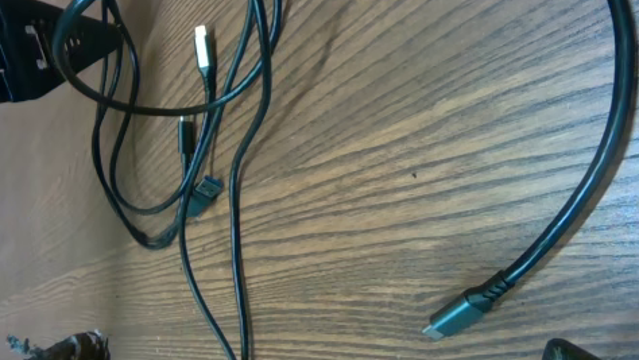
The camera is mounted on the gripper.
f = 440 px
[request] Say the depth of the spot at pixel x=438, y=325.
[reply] Around 16.8 cm.
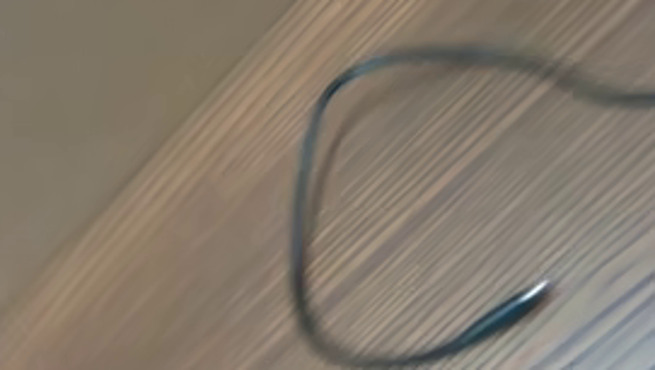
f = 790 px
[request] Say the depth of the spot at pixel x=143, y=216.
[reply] Around 46.7 cm.
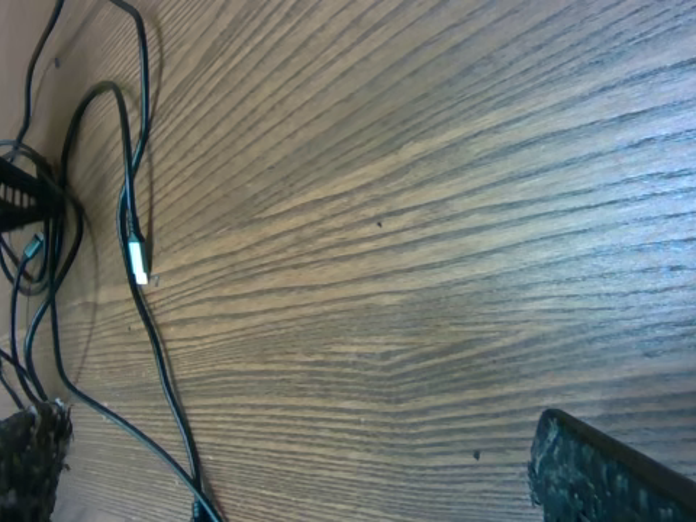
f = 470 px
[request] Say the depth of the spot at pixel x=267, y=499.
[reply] Around 22.6 cm.
